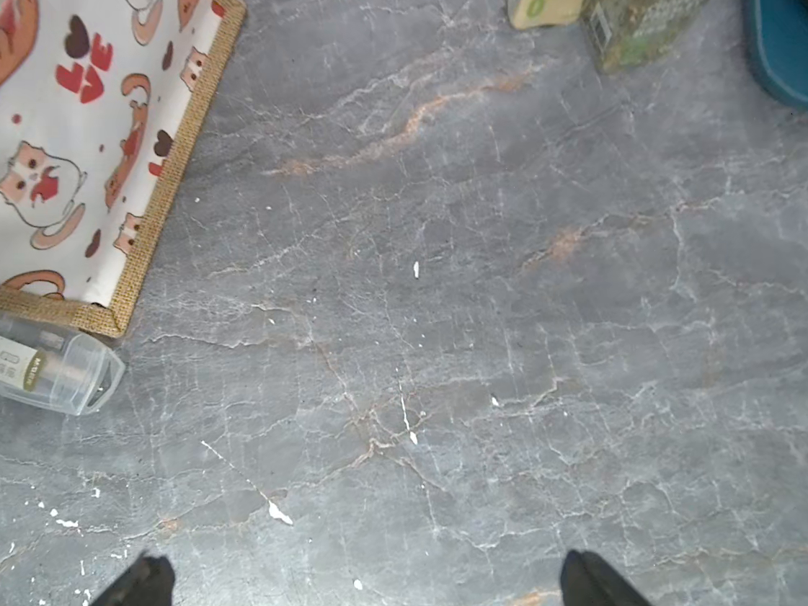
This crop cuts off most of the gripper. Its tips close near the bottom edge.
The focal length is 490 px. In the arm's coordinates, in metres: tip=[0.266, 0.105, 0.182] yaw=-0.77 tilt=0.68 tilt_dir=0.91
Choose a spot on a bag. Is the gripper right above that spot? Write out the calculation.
Bag: at (58, 147)
Spot straight below the gripper: (398, 475)
Error right in the picture: about -0.144 m
Error up in the picture: about 0.134 m
Picture right, in the arm's axes = (cos(yaw), sin(yaw)) = (cos(-0.77), sin(-0.77)) = (0.718, -0.696)
Picture up, in the arm's axes = (-sin(yaw), cos(yaw)) = (0.696, 0.718)
Move = error right * picture right + error up * picture up = -0.144 * (0.718, -0.696) + 0.134 * (0.696, 0.718) = (-0.010, 0.196) m
Goal = tip + move = (0.266, 0.105) + (-0.010, 0.196) = (0.256, 0.301) m
Distance to move = sqrt((-0.010)^2 + 0.196^2) = 0.196 m
Lined up (within 0.02 m)? 0.196 >= 0.02, so no
